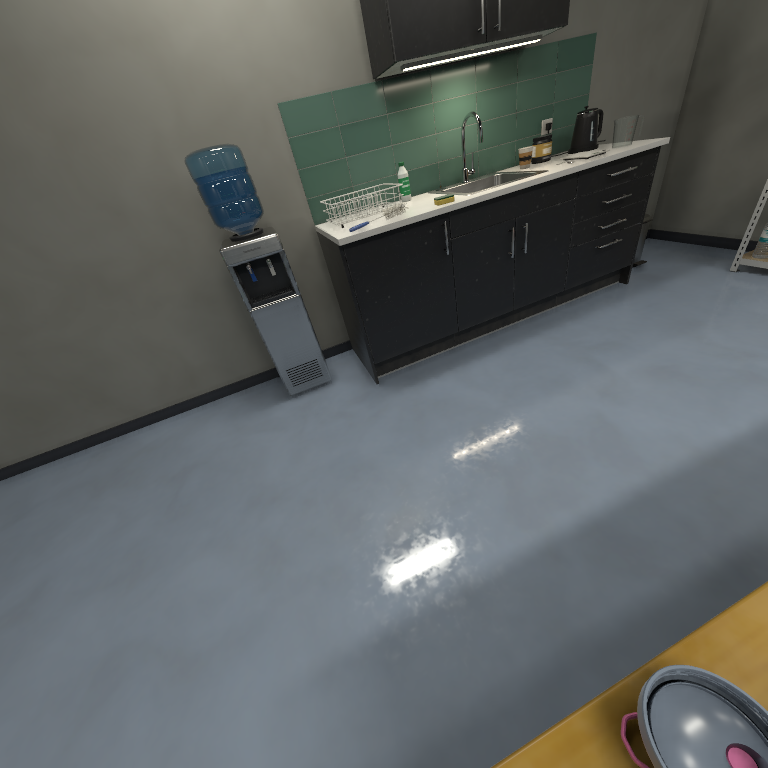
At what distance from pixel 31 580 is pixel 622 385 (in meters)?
2.952

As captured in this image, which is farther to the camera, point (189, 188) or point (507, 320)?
point (507, 320)

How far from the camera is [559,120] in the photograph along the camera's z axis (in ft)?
7.412

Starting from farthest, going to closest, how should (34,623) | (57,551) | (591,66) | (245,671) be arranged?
(591,66) > (57,551) > (34,623) > (245,671)

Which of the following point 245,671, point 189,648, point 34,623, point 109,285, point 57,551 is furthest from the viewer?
point 109,285

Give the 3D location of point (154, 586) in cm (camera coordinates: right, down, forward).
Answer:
(-93.2, 82.2, 131.8)

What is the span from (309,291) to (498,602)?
2002mm

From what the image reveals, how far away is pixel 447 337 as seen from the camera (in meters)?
2.209

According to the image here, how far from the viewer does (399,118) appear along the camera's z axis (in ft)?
6.306

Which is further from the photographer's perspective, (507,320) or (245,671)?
(507,320)

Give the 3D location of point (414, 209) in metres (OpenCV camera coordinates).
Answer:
(0.167, -0.954, 1.774)

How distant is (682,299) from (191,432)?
11.047 feet

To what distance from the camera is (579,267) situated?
7.315ft

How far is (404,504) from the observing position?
4.523 ft

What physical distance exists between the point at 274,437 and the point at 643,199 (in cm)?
281.2

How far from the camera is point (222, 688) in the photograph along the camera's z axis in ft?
3.290

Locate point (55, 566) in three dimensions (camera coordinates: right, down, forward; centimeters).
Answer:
(-151.6, 84.2, 149.8)

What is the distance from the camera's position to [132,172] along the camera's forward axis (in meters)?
1.640

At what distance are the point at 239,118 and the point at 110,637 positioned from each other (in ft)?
7.783

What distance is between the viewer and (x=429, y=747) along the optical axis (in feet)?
2.685

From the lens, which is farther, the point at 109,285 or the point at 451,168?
the point at 451,168

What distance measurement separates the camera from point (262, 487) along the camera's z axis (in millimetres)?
1619

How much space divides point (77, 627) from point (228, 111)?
2392 millimetres
